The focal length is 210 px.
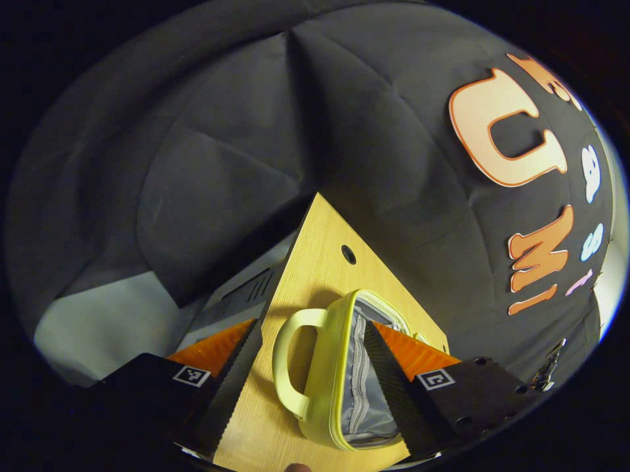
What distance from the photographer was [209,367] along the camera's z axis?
69mm

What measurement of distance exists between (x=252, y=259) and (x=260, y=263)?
0.068m

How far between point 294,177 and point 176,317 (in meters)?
0.867

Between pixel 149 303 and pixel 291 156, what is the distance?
36.41 inches

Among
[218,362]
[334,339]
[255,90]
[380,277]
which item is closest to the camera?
[218,362]

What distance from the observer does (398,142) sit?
0.413 metres

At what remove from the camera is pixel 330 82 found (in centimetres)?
33.9

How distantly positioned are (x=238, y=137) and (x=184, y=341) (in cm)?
85.7

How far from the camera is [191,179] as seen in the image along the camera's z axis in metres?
0.463

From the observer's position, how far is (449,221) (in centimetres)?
52.9

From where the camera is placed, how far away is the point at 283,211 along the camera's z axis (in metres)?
0.640

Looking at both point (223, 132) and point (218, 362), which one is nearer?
point (218, 362)

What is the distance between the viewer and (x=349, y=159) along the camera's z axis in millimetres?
482

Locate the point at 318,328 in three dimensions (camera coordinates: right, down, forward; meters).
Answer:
(0.005, 0.132, 0.241)

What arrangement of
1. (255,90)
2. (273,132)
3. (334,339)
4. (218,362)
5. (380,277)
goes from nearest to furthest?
1. (218,362)
2. (334,339)
3. (255,90)
4. (273,132)
5. (380,277)

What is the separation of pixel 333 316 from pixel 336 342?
0.153ft

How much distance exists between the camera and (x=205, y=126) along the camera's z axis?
37.2 centimetres

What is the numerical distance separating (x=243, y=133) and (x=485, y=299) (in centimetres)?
102.4

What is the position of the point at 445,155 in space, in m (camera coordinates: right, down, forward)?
(0.313, -0.223, 0.400)

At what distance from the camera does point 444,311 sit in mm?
709

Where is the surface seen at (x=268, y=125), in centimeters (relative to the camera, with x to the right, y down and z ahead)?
(-11.0, -29.7, 42.4)

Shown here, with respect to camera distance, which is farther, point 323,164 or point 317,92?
point 323,164
